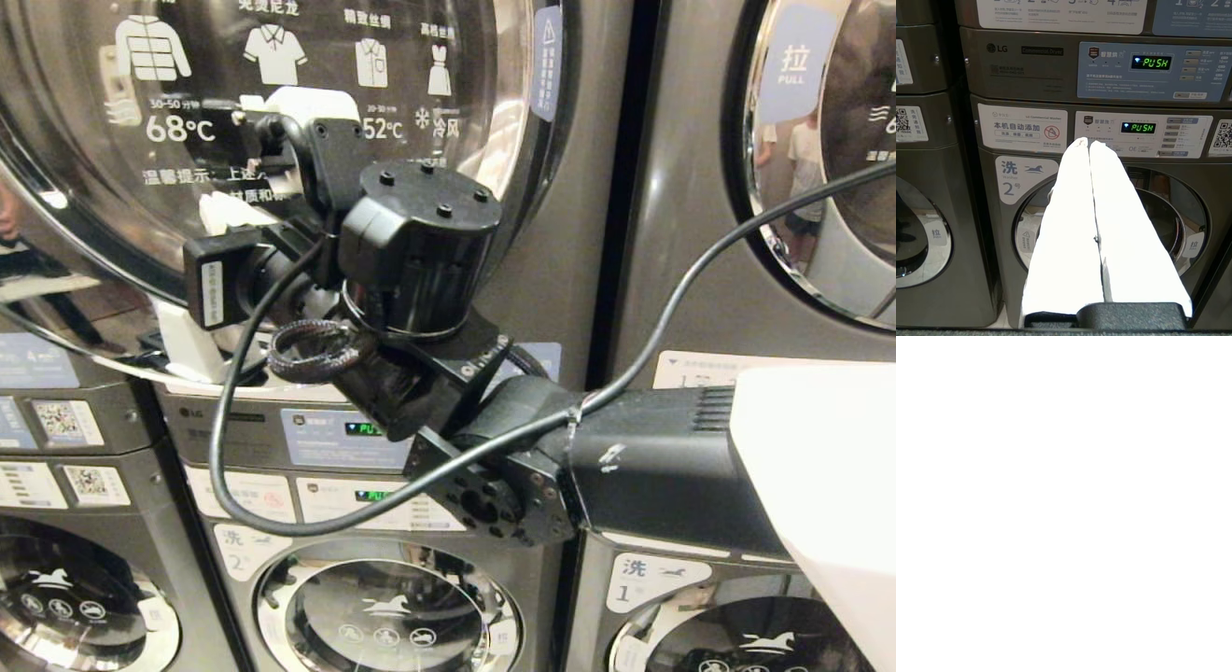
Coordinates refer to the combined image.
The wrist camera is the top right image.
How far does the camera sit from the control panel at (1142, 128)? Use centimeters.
63.6 cm
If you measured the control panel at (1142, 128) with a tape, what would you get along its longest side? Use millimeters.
280 mm
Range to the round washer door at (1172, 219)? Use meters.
0.812 m
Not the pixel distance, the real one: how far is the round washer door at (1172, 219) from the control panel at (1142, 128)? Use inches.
12.1 in
